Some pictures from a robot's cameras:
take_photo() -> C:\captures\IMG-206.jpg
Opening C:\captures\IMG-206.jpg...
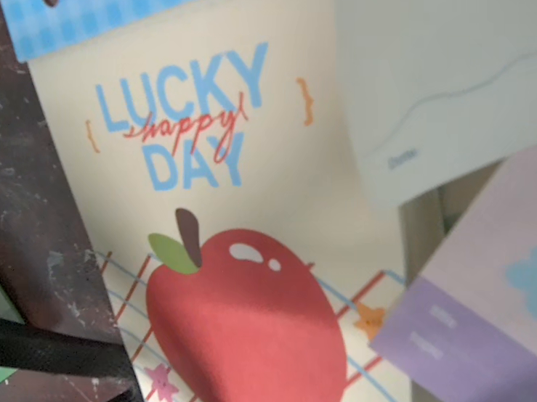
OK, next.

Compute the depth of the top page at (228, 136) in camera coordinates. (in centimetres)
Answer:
10.3 cm.
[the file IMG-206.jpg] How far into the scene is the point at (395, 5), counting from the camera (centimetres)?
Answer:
8.0 cm.
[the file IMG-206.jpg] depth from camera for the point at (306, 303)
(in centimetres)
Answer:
11.0 cm.
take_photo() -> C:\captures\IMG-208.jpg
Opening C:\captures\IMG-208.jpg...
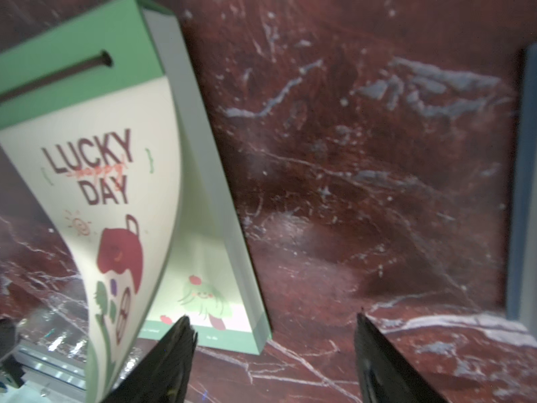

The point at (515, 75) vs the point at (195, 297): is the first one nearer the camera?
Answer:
Yes.
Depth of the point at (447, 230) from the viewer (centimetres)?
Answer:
8.3 cm.
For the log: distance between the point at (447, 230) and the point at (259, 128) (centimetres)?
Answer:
7.8 cm.
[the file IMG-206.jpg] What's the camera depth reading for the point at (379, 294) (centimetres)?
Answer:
10.0 cm.
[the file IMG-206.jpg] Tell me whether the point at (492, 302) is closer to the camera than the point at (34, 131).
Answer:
Yes.
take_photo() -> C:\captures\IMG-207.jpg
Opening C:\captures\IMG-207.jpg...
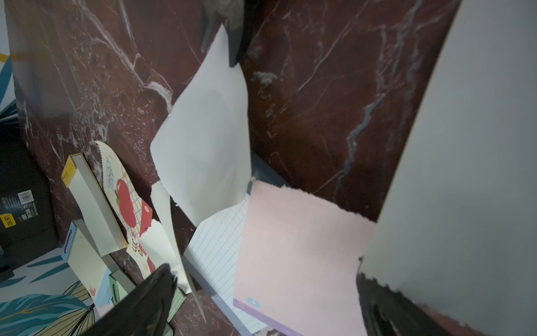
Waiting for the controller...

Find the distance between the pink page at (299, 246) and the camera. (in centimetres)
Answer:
11.4 cm.
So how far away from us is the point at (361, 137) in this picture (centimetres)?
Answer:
9.0 cm.
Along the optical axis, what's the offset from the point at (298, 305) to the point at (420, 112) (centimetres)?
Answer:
-5.4 cm.
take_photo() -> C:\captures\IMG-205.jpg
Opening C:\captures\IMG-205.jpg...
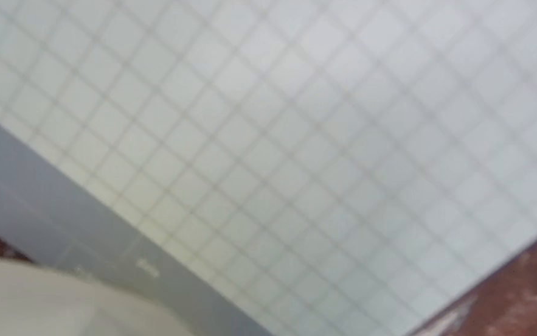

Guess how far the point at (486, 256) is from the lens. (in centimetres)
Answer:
7.2 cm.
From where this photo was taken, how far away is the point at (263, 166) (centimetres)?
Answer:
6.1 cm.
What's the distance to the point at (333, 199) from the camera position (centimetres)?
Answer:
6.5 cm.
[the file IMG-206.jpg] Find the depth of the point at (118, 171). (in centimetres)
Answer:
12.2 cm.
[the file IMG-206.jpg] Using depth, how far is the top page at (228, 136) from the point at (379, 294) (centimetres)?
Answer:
4.3 cm.
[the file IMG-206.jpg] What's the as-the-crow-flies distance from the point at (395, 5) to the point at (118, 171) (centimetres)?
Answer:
7.5 cm.
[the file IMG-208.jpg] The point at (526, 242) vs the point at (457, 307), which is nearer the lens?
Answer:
The point at (526, 242).
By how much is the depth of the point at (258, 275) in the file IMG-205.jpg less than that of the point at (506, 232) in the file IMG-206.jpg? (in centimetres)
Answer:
2.1 cm.
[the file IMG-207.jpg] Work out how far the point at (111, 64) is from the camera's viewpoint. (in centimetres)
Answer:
17.9 cm.
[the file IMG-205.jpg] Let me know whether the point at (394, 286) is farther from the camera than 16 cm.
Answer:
No.
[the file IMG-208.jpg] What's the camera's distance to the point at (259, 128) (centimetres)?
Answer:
8.4 cm.
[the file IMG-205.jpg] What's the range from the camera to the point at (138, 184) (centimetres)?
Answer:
5.8 cm.
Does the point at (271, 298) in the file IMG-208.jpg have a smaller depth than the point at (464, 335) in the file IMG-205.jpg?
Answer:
No.
